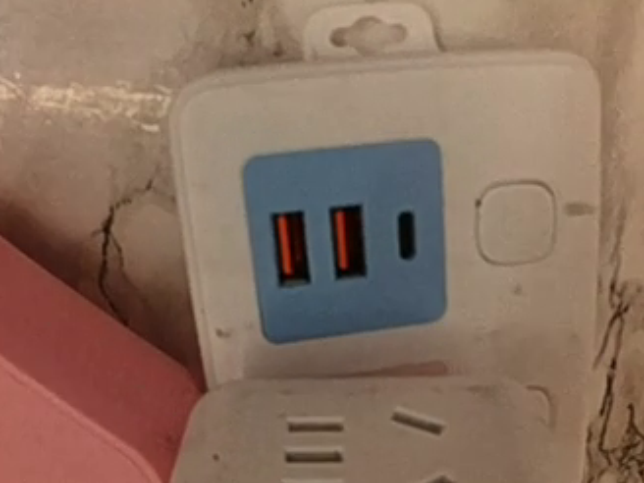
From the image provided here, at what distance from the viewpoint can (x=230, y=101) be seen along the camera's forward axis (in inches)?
4.30

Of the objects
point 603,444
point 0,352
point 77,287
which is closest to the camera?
point 0,352

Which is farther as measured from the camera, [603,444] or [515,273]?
[603,444]

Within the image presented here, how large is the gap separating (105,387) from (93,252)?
0.041m

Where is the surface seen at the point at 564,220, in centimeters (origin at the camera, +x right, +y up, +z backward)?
(4.5, 0.4, -12.0)

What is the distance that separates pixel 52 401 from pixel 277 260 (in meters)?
0.045

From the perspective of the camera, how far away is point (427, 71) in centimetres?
11.1

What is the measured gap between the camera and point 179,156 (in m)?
0.111

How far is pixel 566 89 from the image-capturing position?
0.375 ft

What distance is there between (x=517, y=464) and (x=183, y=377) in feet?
0.224

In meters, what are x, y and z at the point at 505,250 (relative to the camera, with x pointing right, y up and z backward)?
(0.033, -0.001, -0.120)

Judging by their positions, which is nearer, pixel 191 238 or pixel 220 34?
pixel 191 238

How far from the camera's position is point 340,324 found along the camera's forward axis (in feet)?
0.393

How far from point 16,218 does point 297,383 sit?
0.256ft

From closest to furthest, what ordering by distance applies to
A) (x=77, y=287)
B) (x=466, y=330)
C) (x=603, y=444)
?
1. (x=466, y=330)
2. (x=77, y=287)
3. (x=603, y=444)

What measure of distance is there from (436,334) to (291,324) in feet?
0.088

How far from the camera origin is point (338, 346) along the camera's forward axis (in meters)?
0.121

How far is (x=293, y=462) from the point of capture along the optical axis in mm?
85

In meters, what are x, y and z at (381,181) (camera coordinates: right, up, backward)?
(0.010, 0.010, -0.114)

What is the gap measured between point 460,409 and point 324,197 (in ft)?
0.138

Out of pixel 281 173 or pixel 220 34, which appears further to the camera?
pixel 220 34

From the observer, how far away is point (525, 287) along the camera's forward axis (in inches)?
4.80

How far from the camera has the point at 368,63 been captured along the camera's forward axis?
0.111 m
